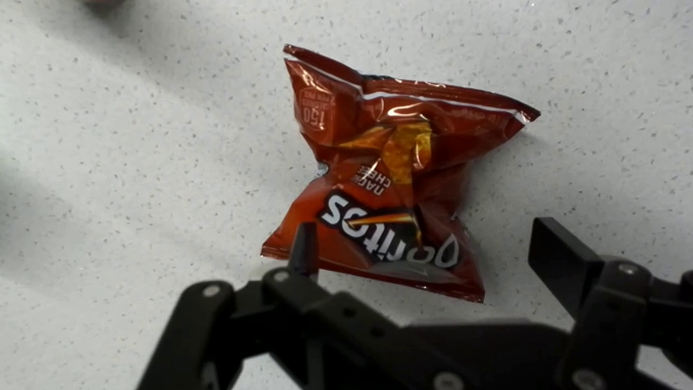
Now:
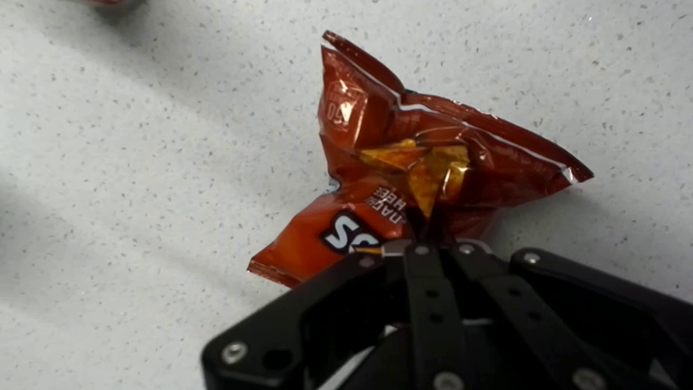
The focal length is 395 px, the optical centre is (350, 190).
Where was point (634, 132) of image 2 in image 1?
[578, 109]
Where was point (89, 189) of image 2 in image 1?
[84, 171]
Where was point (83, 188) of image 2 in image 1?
[79, 170]
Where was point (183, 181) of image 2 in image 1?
[170, 161]
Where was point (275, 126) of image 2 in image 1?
[252, 109]
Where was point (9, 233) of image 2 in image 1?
[13, 213]
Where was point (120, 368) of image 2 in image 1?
[118, 338]
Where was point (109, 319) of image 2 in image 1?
[106, 292]
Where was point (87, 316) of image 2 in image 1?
[87, 290]
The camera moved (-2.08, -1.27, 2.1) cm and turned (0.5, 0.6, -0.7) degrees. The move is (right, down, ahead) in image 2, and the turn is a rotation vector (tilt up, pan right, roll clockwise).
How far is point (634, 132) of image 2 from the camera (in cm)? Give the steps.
Same point in image 1: (578, 109)
Lens distortion: small
Corrected for the turn = (578, 109) rotated by (-0.5, -0.6, 0.7) degrees = (573, 116)
Shift in x = 573 - 634 = -61 px
Pixels from centre = 573 - 350 = 223 px
Depth = (focal length × move right - pixels from centre × move ahead) / shift = (395 × (-2.08) - 223 × 2.1) / (-61) = (-821.6 - 468.3) / (-61) = -1289.9 / (-61) = 21.1 cm
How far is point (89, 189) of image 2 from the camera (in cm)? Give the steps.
Same point in image 1: (84, 171)
Lens distortion: small
Corrected for the turn = (84, 171) rotated by (-0.5, -0.6, 0.7) degrees = (78, 171)
Shift in y = 171 - 189 = -18 px
Pixels from centre = 171 - 190 = -19 px
Depth = (focal length × move down - pixels from centre × move ahead) / shift = (395 × (-1.27) - (-19) × 2.1) / (-18) = (-501.65 - (-39.9)) / (-18) = -461.75 / (-18) = 25.7 cm
